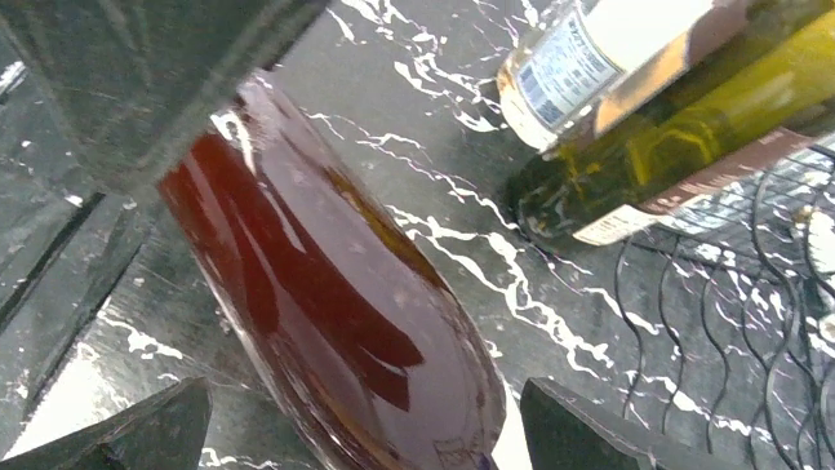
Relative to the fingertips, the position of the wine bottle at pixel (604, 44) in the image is higher.
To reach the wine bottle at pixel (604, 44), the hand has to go right.
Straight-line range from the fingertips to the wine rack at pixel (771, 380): 397 millimeters.
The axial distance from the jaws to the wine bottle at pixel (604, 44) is 228 millimeters.
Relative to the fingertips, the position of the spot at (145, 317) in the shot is higher.
